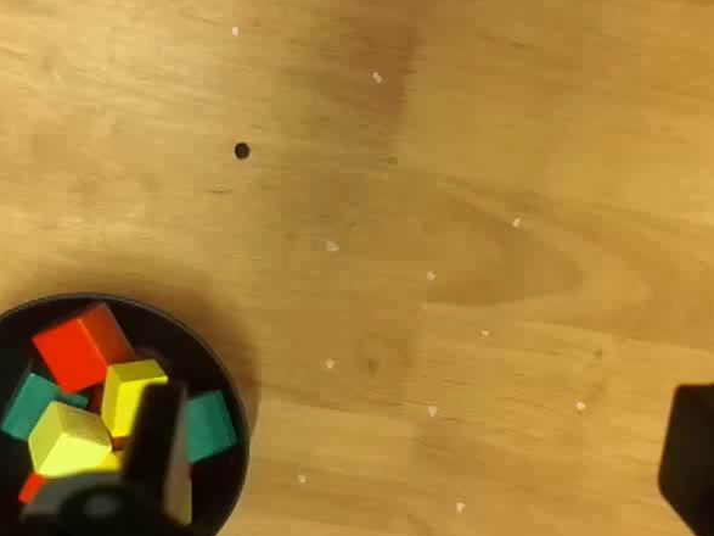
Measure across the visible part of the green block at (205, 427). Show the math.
Real size: about 3.6 cm
Edge pixels: (196, 395), (214, 455)
Apparent size = sqrt((214 - 196)^2 + (455 - 395)^2) = 63 px
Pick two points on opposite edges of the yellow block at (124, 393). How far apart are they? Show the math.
Real size: about 4.3 cm
Edge pixels: (103, 423), (148, 359)
Apparent size = sqrt((148 - 103)^2 + (423 - 359)^2) = 78 px
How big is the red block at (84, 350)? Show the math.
Real size: about 4.4 cm
Edge pixels: (49, 368), (122, 332)
Apparent size = sqrt((122 - 49)^2 + (368 - 332)^2) = 81 px
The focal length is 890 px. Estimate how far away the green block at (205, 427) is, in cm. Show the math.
Distance from the camera = focal length * real size / apparent size = 890 * 3.6 / 63 = 50.9 cm
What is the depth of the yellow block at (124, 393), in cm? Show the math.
Distance from the camera = focal length * real size / apparent size = 890 * 4.3 / 78 = 49.1 cm
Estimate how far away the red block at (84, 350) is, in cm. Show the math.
Distance from the camera = focal length * real size / apparent size = 890 * 4.4 / 81 = 48.3 cm
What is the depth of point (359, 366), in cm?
54.9
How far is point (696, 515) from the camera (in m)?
0.15
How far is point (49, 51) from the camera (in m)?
0.49
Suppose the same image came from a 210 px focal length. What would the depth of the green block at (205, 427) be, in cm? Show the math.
Distance from the camera = focal length * real size / apparent size = 210 * 3.6 / 63 = 12.0 cm
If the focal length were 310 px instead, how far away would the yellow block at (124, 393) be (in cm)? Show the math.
Distance from the camera = focal length * real size / apparent size = 310 * 4.3 / 78 = 17.1 cm
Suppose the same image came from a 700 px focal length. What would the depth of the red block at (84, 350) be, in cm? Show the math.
Distance from the camera = focal length * real size / apparent size = 700 * 4.4 / 81 = 38.0 cm
